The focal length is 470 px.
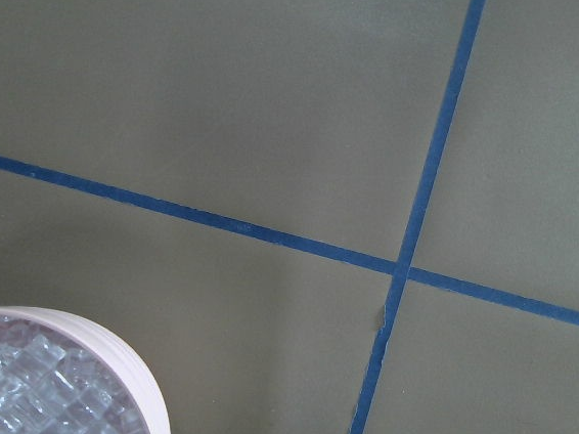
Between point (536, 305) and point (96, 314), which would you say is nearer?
point (536, 305)

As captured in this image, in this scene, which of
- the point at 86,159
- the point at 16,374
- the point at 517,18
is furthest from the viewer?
the point at 86,159

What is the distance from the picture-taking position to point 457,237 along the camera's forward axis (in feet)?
1.131

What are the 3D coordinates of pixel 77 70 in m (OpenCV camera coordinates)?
(-0.161, -0.112, 0.366)

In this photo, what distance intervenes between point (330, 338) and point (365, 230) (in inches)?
3.36

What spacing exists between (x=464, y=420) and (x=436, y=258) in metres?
0.124

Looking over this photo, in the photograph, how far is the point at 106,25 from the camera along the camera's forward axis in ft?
1.191

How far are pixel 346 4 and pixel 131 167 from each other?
201 millimetres

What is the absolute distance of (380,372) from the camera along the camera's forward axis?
1.158 ft

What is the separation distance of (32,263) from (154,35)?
0.200m

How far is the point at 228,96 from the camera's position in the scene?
14.03 inches

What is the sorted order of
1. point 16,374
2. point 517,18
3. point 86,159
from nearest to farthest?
point 16,374
point 517,18
point 86,159

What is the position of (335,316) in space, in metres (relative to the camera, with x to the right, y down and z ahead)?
(0.034, 0.075, 0.354)

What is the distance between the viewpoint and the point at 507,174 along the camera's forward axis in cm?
34.0

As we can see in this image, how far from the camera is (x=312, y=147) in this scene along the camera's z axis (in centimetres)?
35.2

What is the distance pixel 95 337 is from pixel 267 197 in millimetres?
150

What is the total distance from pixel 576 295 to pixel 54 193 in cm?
39.9

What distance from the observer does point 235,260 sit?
0.360 meters

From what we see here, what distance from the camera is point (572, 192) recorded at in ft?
1.104

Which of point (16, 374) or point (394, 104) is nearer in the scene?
point (16, 374)

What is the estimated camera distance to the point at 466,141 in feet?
1.122

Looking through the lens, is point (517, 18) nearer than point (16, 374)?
No

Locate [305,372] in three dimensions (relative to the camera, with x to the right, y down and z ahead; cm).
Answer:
(1.2, 11.8, 35.8)
